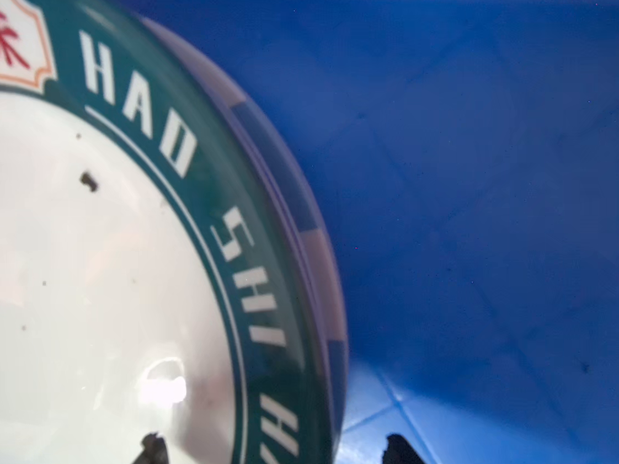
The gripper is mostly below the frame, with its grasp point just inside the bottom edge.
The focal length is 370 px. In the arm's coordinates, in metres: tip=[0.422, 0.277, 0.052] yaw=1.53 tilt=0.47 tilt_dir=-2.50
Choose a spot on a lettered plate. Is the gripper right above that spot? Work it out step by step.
Lettered plate: pixel (53, 277)
Where the gripper would land: (272, 456)
Error right in the picture ≈ -0.066 m
Error up in the picture ≈ 0.040 m
Picture right, in the arm's axes = (cos(yaw), sin(yaw)) = (cos(1.53), sin(1.53)) = (0.041, 0.999)
Picture up, in the arm's axes = (-sin(yaw), cos(yaw)) = (-0.999, 0.041)
Move = error right × picture right + error up × picture up = -0.066 × (0.041, 0.999) + 0.040 × (-0.999, 0.041) = (-0.043, -0.064) m
Target = tip + move = (0.422, 0.277) + (-0.043, -0.064) = (0.379, 0.213) m
Distance to move = √((-0.043)² + (-0.064)²) = 0.077 m
Lined up (within 0.02 m)? 0.077 ≥ 0.02, so no
